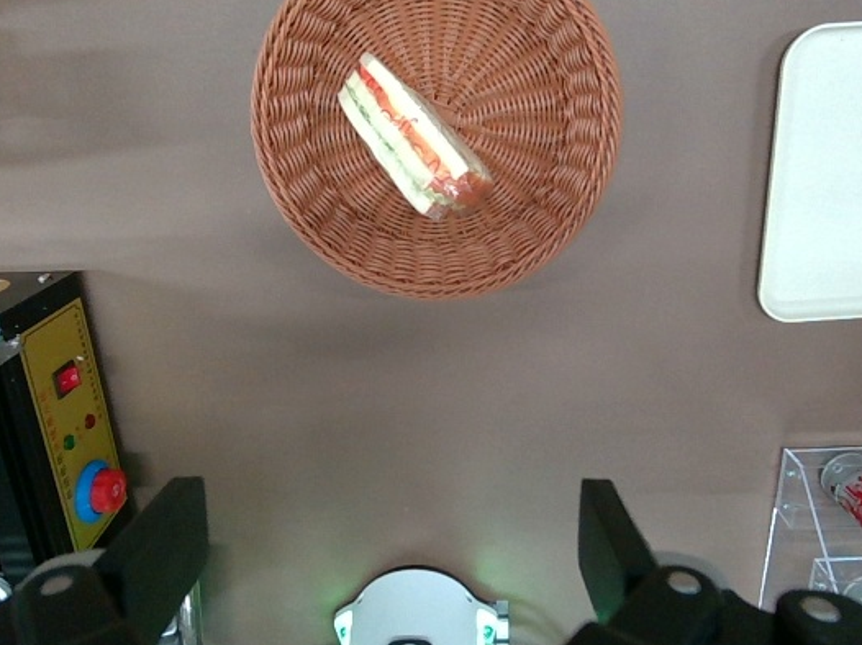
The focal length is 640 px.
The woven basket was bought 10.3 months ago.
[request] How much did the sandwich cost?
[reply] I can't tell from the photo.
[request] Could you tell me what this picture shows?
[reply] It's a view from above of a brownish-grey surface with a wrapped sandwich in a round woven basket, a white tray, a clear plastic holder with a can in it, a black and yellow control box, and black gripper parts along the bottom.
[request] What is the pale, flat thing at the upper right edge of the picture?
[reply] It's a white tray with rounded corners.
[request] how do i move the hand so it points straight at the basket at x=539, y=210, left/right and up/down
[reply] 9.7 cm to the right and 5.1 cm up
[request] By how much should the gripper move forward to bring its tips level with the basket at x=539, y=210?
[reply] 40.4 cm
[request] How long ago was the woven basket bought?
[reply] 10.3 months ago
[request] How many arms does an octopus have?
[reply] An octopus has eight arms.
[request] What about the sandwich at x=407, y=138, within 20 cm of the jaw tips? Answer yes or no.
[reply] No
